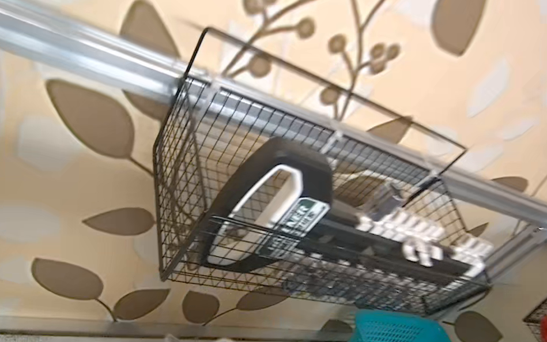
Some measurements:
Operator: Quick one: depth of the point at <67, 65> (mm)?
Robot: 325 mm
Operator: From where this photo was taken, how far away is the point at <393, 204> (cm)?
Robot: 33 cm
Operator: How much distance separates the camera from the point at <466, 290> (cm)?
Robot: 45 cm
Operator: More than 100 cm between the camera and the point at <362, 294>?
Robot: Nope
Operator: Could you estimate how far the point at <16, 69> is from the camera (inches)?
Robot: 13 in
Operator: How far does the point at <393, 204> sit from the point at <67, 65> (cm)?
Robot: 29 cm
